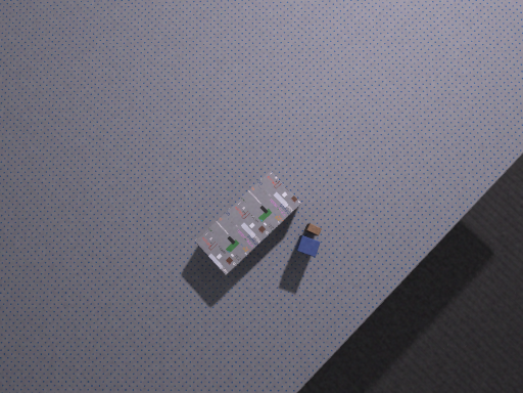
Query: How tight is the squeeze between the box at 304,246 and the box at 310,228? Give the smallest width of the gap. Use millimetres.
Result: 8 millimetres
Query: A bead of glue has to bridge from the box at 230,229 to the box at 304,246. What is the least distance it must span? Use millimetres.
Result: 36 millimetres
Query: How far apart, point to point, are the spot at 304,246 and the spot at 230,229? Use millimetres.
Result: 115 millimetres
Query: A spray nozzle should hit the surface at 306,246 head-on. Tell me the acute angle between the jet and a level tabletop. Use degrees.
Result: 89°
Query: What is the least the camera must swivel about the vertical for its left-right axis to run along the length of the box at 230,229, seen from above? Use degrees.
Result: 43°
